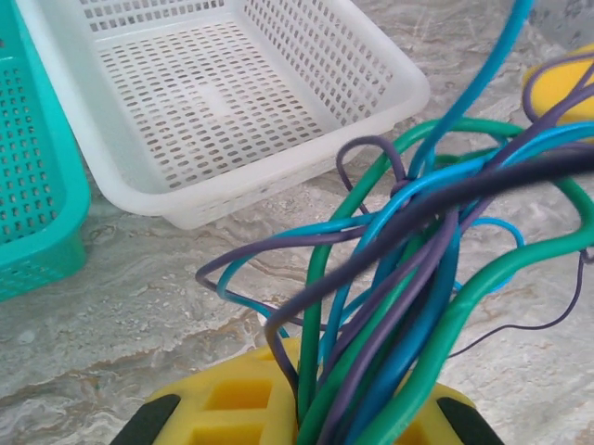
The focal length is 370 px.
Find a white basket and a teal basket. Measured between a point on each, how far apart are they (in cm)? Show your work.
White basket: at (205, 107), depth ≈ 38.6 cm
Teal basket: at (44, 185), depth ≈ 32.3 cm
Gap across the image ≈ 15.7 cm
Depth gap = 38.6 − 32.3 = 6.3 cm
Straight-line distance = √(gap across the image² + depth gap²) = √(15.7² + 6.3²) = 16.9 cm
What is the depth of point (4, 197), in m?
0.31
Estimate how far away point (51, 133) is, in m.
0.23
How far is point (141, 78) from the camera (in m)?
0.40
